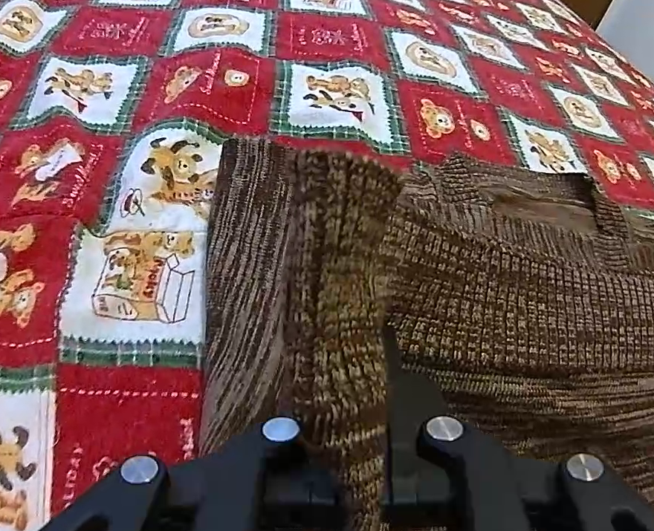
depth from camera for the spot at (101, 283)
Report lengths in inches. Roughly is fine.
Roughly 7 inches.
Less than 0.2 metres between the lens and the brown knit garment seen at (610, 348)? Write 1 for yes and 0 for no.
1
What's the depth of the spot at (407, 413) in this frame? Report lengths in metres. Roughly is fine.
Roughly 0.08 metres.
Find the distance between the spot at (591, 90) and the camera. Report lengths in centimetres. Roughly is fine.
Roughly 48 centimetres.
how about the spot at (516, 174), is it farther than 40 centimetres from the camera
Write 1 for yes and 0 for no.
0
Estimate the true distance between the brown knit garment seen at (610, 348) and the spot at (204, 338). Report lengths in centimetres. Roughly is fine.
Roughly 15 centimetres.
